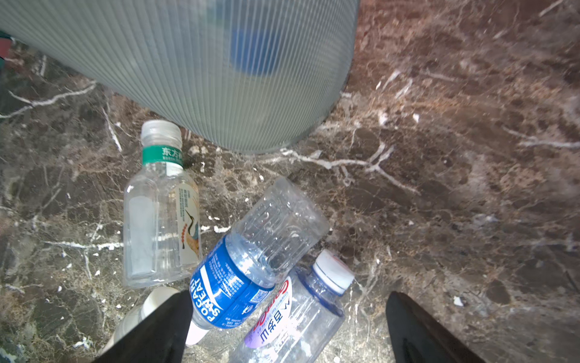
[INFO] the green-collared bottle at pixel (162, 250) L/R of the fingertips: Left.
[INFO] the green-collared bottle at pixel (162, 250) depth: 7 inches.
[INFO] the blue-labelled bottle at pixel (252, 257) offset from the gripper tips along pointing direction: 2 inches.
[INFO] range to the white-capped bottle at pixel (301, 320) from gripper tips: 3 inches.
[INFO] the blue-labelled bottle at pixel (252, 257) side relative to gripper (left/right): Left.
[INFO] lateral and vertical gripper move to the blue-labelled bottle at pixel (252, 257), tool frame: Left 1 inch / down 1 inch.
